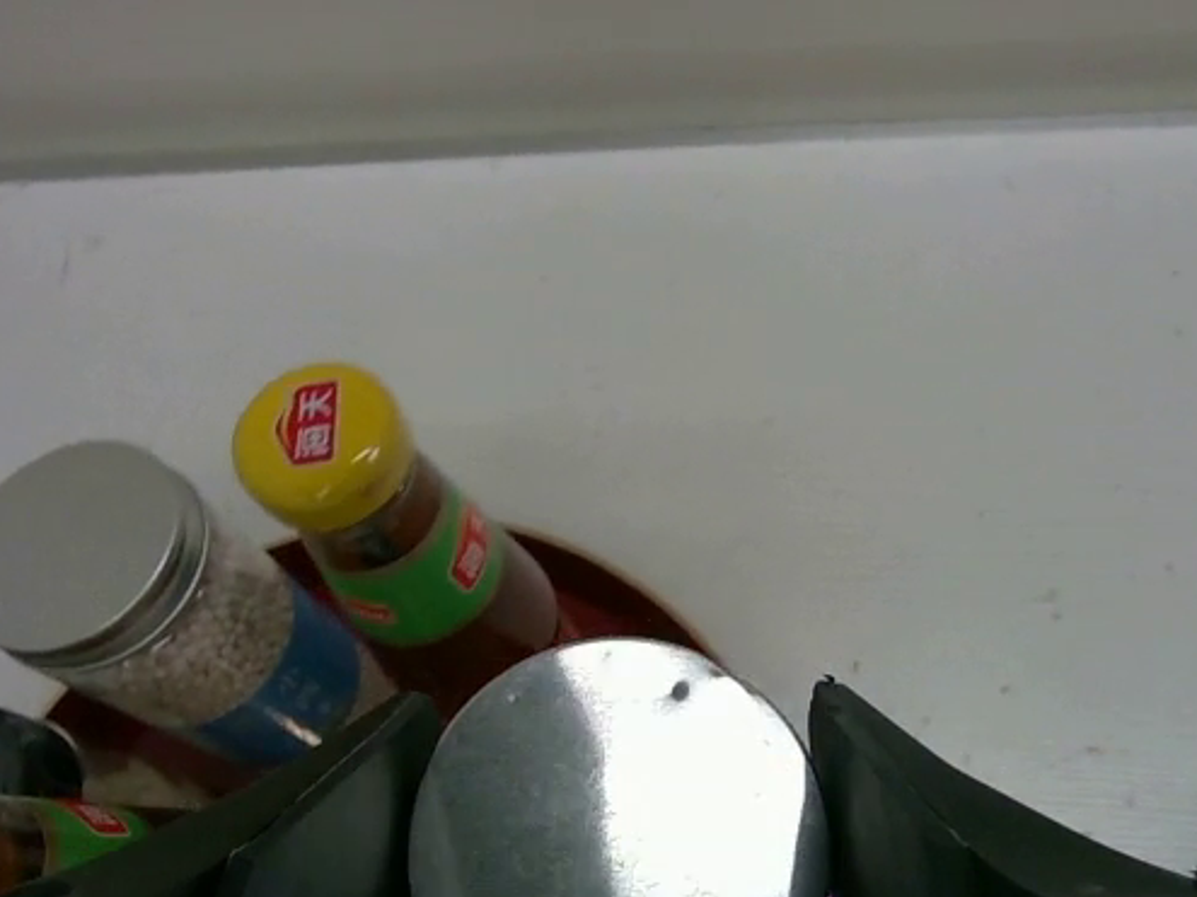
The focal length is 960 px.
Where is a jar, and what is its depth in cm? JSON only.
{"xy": [100, 569], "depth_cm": 22.1}
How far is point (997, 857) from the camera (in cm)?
8.0
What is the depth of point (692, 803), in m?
0.126
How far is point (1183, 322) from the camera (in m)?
0.392
